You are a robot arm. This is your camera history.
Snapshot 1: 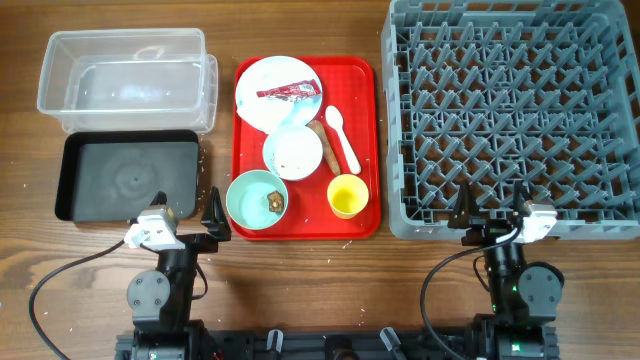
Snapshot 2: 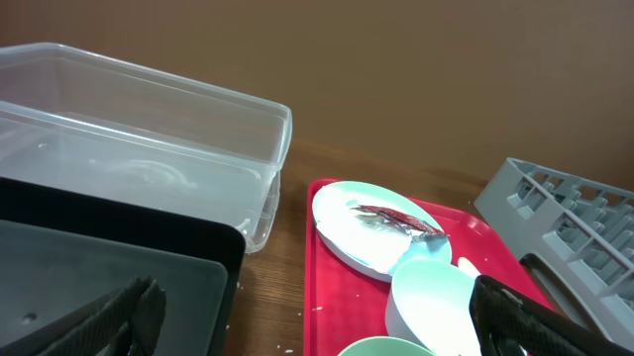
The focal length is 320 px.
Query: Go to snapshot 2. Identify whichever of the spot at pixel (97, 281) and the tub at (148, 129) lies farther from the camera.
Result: tub at (148, 129)
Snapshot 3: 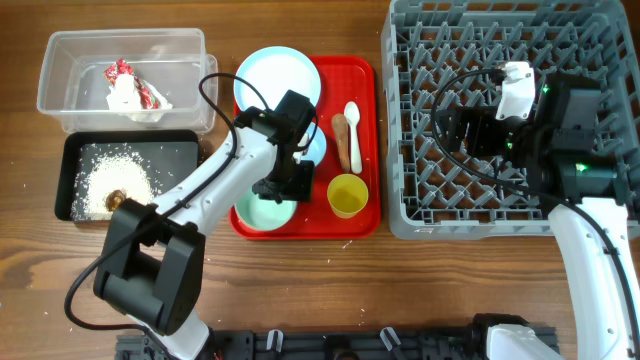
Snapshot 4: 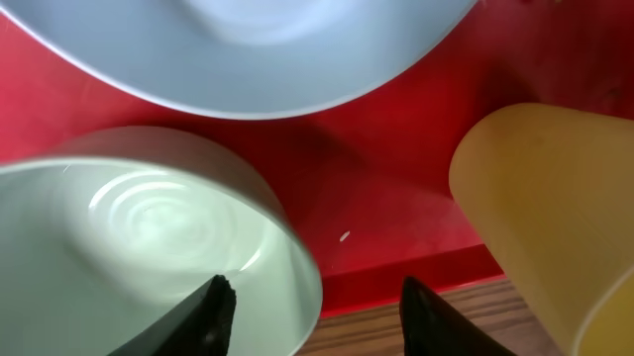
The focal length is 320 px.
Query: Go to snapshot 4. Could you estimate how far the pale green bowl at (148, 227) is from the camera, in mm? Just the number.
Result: 141
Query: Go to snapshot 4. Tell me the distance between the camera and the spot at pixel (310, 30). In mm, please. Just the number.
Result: 111
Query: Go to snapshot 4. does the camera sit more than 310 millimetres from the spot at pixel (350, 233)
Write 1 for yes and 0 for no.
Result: 0
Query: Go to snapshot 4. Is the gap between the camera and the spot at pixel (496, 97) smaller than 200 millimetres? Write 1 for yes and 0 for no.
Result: 1
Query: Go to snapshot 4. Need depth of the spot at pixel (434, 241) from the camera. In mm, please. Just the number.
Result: 172
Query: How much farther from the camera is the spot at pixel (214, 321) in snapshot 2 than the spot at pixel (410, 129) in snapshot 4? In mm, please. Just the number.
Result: 120
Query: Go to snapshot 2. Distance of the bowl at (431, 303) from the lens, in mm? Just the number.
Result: 330
